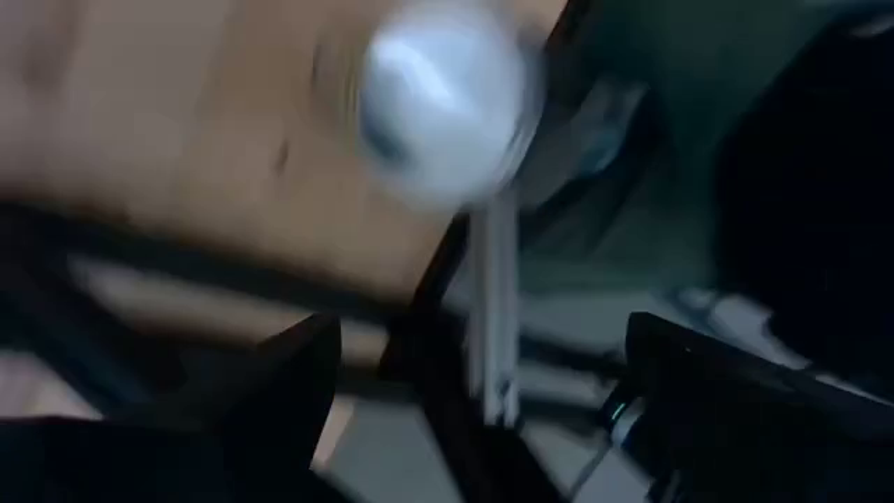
To line the hand up with the silver-topped can @ x=440, y=104, how far left or right, and how far up or down?
A. left by 14 millimetres / up by 51 millimetres B. left by 14 millimetres / down by 51 millimetres
A
If the hand keeps moving straight where it points, how far until the fingertips are level with the silver-topped can @ x=440, y=104?
A. 38 millimetres B. 126 millimetres C. 69 millimetres
C
